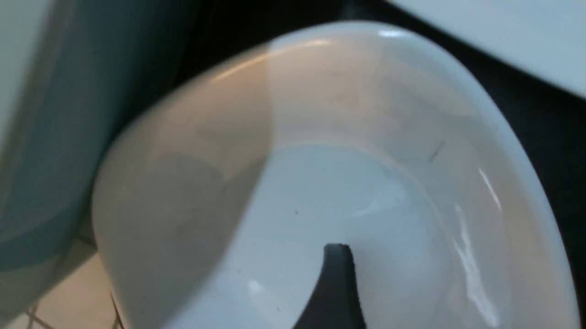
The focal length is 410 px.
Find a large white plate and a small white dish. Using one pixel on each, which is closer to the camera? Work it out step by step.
Large white plate: pixel (528, 31), depth ~ 10.6 cm
Small white dish: pixel (336, 140), depth ~ 12.9 cm
Depths: 10.6 < 12.9
Answer: large white plate
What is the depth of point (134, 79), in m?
0.118
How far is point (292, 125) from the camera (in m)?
0.129
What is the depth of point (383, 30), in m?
0.106
